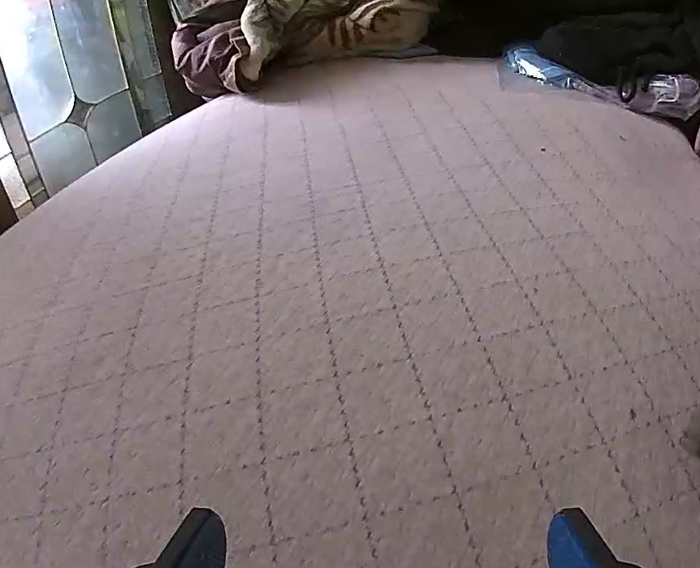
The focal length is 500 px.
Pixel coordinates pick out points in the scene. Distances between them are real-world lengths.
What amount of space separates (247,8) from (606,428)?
1.862 feet

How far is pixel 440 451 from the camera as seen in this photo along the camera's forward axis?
18.3cm

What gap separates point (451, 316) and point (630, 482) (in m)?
0.12

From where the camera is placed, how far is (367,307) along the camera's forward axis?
25.2 centimetres

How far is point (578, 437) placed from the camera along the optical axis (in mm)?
182

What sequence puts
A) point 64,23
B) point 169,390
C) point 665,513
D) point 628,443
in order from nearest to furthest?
point 665,513 → point 628,443 → point 169,390 → point 64,23

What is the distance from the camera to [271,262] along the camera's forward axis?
287 mm

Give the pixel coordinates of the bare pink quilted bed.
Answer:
(308, 324)

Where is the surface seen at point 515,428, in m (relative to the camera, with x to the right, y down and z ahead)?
(0.067, 0.058, 0.189)

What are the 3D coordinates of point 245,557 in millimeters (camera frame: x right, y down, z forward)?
(-38, 93, 151)

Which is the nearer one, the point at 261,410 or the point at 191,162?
the point at 261,410

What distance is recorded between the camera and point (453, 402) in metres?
0.20

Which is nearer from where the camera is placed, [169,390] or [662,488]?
[662,488]

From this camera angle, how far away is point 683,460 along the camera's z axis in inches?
6.57

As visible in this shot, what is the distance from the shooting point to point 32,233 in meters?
0.36

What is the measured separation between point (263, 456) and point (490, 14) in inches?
24.60

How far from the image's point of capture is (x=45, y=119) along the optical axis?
2.310 feet

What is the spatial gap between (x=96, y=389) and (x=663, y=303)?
0.30 metres
